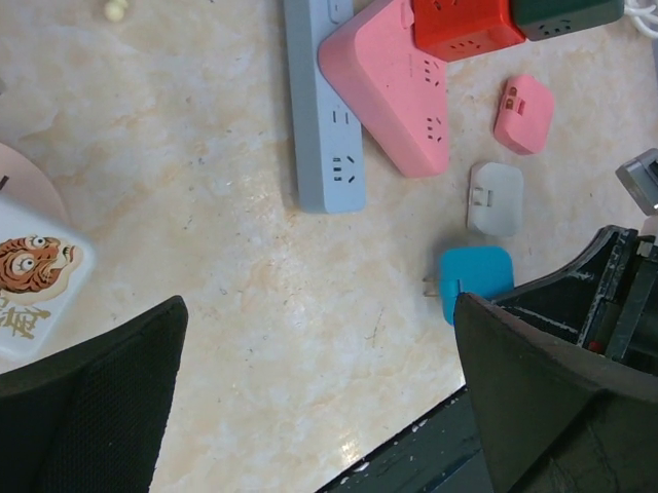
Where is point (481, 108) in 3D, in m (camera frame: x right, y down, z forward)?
(0.140, -0.126, 0.407)

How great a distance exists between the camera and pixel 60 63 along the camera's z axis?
248 millimetres

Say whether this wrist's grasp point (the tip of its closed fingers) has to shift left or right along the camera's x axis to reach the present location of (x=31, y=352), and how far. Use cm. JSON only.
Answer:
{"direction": "left", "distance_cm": 11.8}

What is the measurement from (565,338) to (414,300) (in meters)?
0.118

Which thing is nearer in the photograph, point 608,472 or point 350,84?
point 608,472

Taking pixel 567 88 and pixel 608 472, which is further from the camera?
pixel 567 88

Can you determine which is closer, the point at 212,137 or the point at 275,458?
the point at 212,137

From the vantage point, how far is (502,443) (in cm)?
11.1

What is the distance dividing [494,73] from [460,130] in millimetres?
71

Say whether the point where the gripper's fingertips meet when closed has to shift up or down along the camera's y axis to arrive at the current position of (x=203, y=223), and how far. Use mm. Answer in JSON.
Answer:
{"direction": "up", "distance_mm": 35}

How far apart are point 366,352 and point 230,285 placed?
0.128 m

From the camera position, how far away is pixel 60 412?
0.238 ft

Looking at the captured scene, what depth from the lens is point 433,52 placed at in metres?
0.323

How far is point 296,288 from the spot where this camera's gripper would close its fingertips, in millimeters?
180

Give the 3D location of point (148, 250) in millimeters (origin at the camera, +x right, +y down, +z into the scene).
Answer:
(-113, 2, 277)

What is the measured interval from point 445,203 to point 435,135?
7.6 cm

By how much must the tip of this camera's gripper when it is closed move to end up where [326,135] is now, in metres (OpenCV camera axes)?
(0.000, -0.092, 0.142)

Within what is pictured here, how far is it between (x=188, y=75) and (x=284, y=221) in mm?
115

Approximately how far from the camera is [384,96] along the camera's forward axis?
286 millimetres

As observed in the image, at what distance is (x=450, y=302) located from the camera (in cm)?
35.6

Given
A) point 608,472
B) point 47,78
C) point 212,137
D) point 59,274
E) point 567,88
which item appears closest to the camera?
point 608,472

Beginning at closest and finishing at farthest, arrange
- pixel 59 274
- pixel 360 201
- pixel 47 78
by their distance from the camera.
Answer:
pixel 59 274 < pixel 47 78 < pixel 360 201

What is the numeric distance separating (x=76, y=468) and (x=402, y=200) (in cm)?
31.9

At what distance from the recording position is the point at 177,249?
28.5 cm

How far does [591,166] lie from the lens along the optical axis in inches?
19.34

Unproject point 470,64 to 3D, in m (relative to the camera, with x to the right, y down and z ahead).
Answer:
(0.127, -0.163, 0.397)

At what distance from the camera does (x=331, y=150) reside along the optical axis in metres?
0.295
